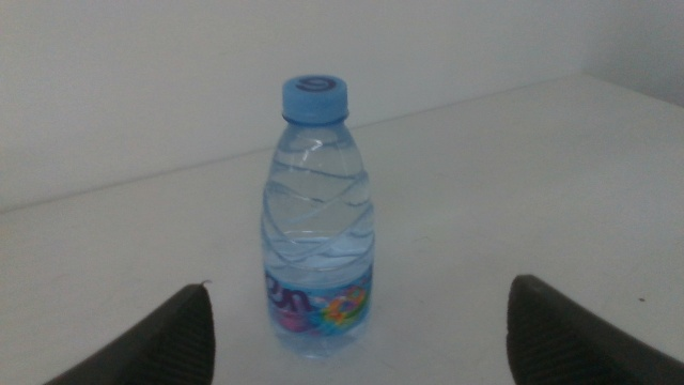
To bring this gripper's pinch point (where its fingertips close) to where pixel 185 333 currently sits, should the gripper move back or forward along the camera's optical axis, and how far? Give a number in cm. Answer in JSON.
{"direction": "back", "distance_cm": 1.8}

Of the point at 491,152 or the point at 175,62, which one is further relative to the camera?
the point at 491,152

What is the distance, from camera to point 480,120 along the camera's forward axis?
1.948 feet

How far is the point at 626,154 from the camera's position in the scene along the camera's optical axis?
0.513 meters

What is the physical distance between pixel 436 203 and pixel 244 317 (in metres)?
0.206

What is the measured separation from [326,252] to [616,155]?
0.409m

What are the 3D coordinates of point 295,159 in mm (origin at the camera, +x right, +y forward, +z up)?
(-22, 224, 15)

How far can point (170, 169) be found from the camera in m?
0.496

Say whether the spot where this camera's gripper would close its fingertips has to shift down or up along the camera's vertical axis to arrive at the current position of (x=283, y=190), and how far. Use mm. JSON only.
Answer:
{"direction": "up", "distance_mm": 32}

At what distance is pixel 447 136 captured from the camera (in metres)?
0.560

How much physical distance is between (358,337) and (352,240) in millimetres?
91

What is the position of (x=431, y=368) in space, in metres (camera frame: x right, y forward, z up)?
(0.052, 0.288, -0.104)

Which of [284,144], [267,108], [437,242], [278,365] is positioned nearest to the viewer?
[284,144]

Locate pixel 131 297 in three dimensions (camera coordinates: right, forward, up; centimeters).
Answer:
(-14.6, 33.8, -7.3)

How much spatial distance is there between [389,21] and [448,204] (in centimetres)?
22.4

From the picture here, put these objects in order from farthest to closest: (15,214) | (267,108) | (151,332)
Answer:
(267,108) > (15,214) > (151,332)

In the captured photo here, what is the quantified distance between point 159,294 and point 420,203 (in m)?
0.232

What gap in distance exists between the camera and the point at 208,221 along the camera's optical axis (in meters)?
0.413

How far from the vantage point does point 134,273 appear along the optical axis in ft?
1.178

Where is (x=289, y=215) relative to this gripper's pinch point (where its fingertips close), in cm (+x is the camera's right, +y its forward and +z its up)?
(-3.0, 11.1, 2.0)

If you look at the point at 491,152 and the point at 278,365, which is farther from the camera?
the point at 491,152

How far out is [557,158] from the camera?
510 mm

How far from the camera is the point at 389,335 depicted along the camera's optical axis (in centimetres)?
30.9

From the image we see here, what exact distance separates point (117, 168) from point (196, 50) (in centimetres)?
13.7

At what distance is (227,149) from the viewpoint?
0.516 meters

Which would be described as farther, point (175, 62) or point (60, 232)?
point (175, 62)

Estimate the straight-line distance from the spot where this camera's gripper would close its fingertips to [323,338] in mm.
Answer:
163
